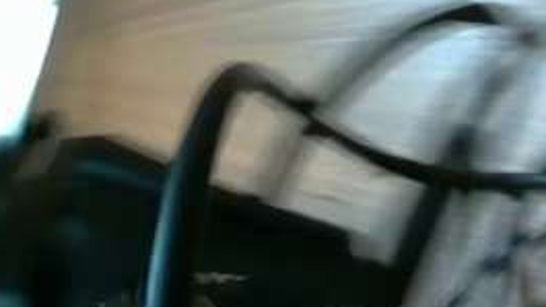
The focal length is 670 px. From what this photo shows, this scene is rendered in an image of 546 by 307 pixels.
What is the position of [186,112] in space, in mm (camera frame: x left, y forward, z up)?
(81, 612, 38)

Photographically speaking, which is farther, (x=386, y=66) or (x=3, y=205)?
(x=386, y=66)

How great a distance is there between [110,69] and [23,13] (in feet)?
2.098

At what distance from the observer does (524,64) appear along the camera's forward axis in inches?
14.28

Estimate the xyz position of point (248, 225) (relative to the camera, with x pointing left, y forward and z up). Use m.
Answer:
(0.007, 0.171, -0.018)

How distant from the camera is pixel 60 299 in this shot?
0.485 feet

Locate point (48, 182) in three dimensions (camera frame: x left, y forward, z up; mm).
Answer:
(56, 160, -7)

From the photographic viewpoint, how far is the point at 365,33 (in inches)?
17.51

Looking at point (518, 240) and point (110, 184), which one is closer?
point (110, 184)

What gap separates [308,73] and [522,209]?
7.01 inches

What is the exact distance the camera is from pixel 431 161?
0.406m

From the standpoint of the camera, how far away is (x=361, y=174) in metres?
0.449

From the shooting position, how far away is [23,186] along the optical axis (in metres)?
0.158

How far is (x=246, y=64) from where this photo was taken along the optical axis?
542 mm

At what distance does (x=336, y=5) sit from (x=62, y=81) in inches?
19.91

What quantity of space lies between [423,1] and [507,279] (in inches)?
6.36

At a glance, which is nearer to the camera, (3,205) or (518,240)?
(3,205)

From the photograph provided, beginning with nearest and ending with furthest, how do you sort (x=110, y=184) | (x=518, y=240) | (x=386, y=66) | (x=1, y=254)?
(x=1, y=254), (x=110, y=184), (x=518, y=240), (x=386, y=66)

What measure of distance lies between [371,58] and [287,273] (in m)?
0.295

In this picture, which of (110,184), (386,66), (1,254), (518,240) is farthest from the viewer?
(386,66)

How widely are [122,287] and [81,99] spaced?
692 millimetres

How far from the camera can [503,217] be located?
1.226 feet

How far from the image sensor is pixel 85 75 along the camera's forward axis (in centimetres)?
79.3
